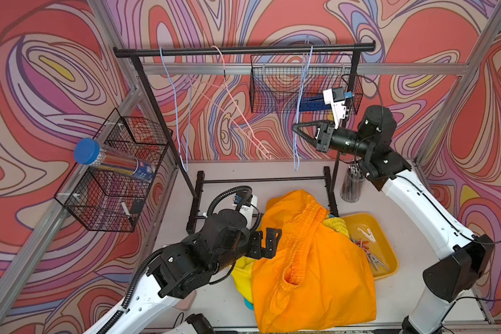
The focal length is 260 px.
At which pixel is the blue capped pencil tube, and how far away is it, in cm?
(144, 171), 76.6 cm
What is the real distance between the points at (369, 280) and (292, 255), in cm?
27.9
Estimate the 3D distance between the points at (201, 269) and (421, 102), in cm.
103.2
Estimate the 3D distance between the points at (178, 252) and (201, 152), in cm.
85.2
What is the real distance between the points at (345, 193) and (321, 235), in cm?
30.8
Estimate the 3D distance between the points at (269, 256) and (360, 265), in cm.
36.8
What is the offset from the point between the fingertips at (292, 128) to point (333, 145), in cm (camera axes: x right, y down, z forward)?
9.6, 4.7, -3.3
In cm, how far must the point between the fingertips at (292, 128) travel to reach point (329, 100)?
11.2
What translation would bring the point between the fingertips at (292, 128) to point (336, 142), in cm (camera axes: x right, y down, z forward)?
10.1, 4.1, -3.8
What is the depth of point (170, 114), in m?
1.07
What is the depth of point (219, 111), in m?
1.07
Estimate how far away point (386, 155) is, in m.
0.57
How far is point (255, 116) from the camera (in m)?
1.08
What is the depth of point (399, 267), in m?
0.83
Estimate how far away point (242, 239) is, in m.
0.55
